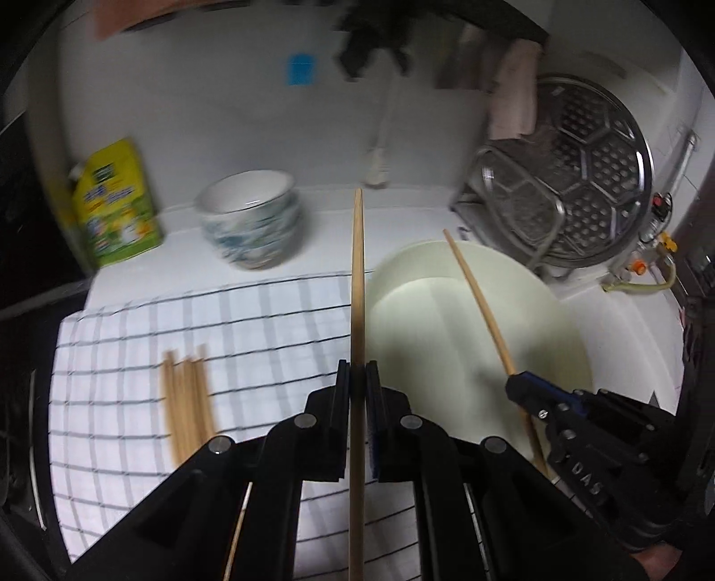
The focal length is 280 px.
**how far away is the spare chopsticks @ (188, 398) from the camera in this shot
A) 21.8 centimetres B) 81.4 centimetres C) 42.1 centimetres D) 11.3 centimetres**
A) 21.8 centimetres

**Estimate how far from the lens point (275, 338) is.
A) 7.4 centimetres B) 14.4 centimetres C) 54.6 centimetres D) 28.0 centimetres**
D) 28.0 centimetres

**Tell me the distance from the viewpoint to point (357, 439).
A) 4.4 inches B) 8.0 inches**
A) 4.4 inches

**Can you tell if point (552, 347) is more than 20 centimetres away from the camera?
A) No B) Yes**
B) Yes

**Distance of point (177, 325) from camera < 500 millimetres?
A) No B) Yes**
B) Yes

